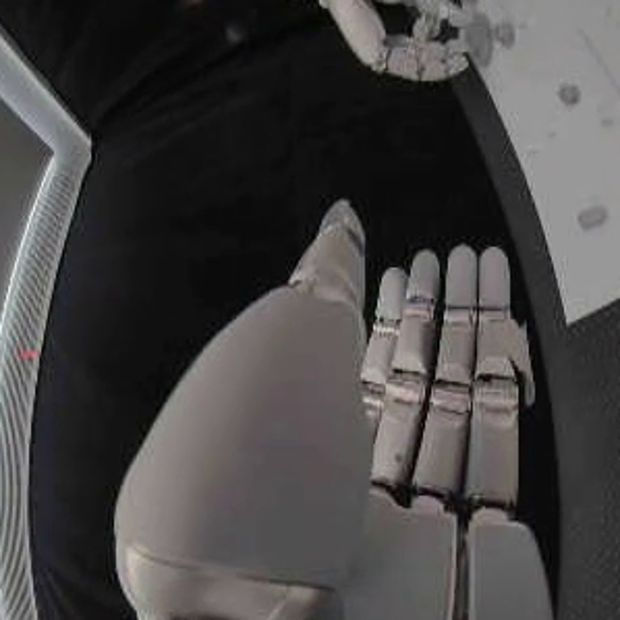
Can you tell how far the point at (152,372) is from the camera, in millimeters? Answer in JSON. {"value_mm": 784}
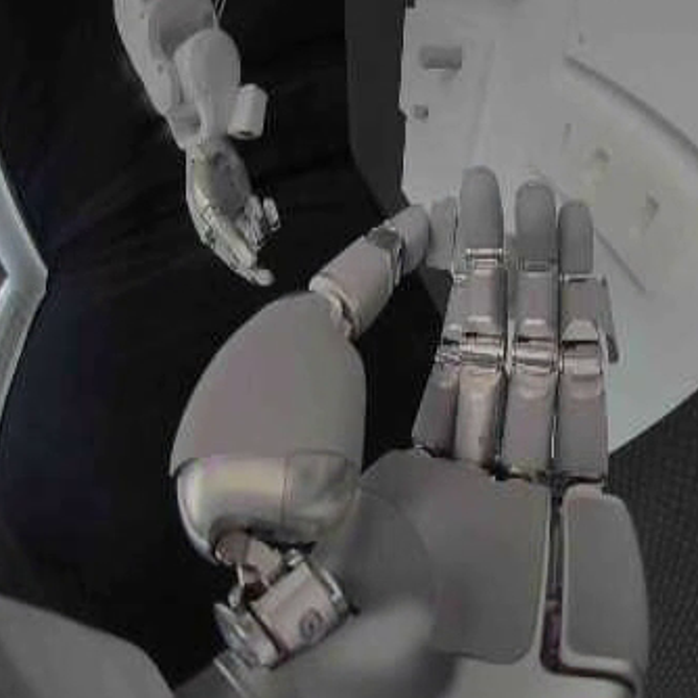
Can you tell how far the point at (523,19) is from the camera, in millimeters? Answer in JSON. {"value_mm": 108}
